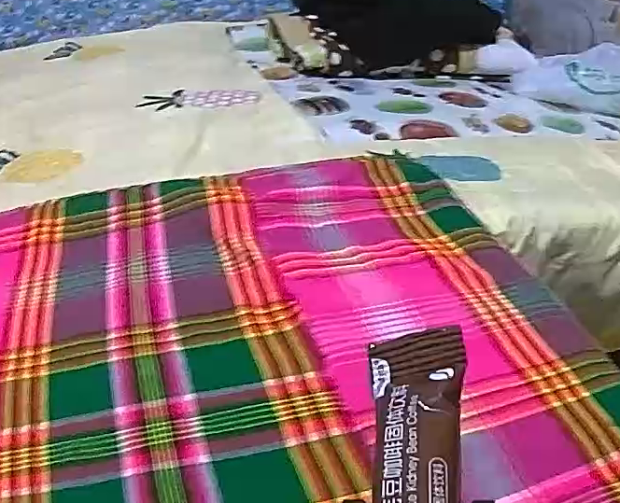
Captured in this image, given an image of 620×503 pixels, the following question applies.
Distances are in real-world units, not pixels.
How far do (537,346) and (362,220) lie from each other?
162 millimetres

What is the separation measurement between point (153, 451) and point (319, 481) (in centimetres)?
7.6

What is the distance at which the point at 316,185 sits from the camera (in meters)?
0.436

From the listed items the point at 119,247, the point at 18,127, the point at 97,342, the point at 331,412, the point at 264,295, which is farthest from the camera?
the point at 18,127

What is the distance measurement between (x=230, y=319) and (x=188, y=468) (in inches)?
3.93

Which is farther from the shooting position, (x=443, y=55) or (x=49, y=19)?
(x=49, y=19)

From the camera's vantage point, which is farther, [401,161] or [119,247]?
[401,161]

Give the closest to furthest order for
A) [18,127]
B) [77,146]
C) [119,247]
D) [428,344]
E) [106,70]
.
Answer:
[428,344] < [119,247] < [77,146] < [18,127] < [106,70]

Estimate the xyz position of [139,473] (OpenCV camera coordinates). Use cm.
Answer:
(-7.7, 9.1, 22.8)

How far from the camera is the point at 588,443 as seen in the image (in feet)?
0.792

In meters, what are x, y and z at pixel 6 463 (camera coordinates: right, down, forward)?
(-0.146, 0.088, 0.228)

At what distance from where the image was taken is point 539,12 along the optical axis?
130.9cm

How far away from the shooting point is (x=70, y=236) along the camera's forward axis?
1.274 ft

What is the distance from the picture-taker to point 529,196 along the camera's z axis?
0.646m

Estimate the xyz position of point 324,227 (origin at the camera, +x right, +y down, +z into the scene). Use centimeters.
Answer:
(1.0, -1.7, 40.2)

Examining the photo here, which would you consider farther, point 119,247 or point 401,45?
point 401,45

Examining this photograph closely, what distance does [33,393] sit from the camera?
265mm

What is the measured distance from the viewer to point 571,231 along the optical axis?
61.3 cm

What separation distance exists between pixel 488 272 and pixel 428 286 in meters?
0.049

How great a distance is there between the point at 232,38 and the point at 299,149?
652 mm

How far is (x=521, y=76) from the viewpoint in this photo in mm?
1060

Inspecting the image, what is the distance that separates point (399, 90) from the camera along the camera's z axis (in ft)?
3.215

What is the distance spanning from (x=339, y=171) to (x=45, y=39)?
1104mm
